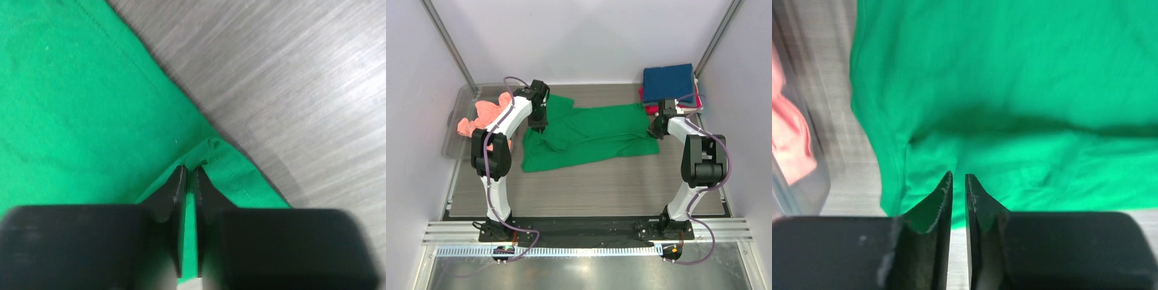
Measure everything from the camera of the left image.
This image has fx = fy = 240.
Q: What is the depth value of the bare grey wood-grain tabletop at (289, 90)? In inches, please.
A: Roughly 5.7 inches from the viewpoint.
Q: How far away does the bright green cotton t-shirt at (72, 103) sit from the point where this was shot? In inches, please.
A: 7.5 inches.
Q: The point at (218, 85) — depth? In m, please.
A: Maybe 0.156 meters.
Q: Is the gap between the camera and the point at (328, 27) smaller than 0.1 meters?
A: no
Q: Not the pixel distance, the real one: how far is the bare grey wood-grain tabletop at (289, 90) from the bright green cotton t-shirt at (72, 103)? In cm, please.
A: They're about 16.4 centimeters apart.
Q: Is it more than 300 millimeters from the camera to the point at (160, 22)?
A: no
